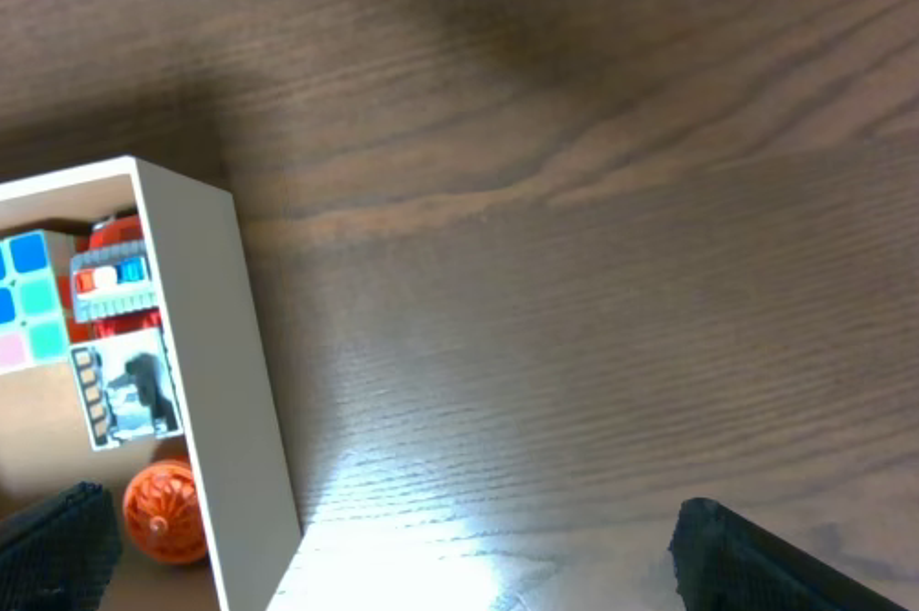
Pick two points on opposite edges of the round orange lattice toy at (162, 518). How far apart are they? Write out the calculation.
True size ≈ 4.6 cm
Opposite edges: (154, 466), (170, 561)
Size in the image = √((170 - 154)² + (561 - 466)²) = 96 px
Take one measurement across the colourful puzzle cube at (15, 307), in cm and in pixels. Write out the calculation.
True size ≈ 5.6 cm
Opposite edges: (1, 242), (28, 367)
Size in the image = √((28 - 1)² + (367 - 242)²) = 128 px
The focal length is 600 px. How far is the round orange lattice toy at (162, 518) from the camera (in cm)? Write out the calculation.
Depth = focal length · true size / size in the image = 600 · 4.6 / 96 = 28.8 cm
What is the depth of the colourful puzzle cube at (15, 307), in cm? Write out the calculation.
Depth = focal length · true size / size in the image = 600 · 5.6 / 128 = 26.2 cm
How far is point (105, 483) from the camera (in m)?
0.321
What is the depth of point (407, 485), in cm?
30.6
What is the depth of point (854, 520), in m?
0.287
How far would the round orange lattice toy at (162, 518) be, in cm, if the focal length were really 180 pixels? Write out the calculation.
Depth = focal length · true size / size in the image = 180 · 4.6 / 96 = 8.6 cm
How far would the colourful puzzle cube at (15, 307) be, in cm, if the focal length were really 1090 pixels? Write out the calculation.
Depth = focal length · true size / size in the image = 1090 · 5.6 / 128 = 47.7 cm
